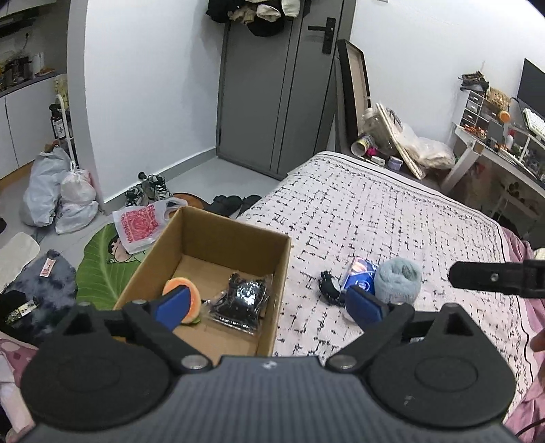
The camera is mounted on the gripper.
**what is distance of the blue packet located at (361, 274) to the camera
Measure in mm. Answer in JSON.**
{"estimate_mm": 389}

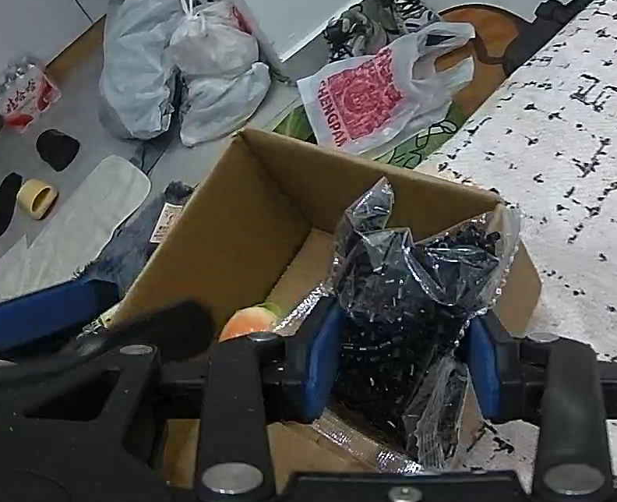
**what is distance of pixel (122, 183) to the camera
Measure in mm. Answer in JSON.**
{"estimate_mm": 1434}

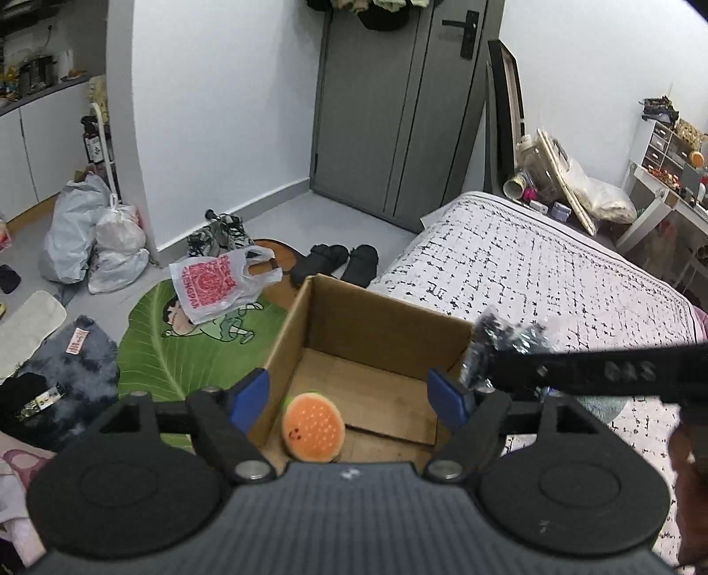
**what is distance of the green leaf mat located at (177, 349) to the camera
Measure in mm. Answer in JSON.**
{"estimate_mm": 848}

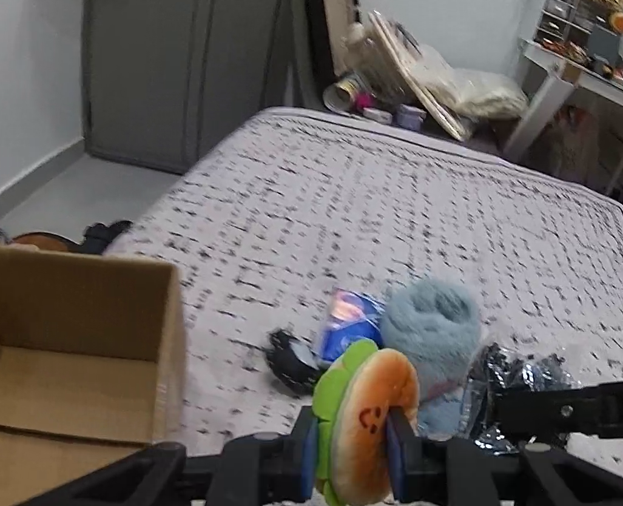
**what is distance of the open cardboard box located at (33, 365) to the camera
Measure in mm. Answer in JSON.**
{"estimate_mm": 282}

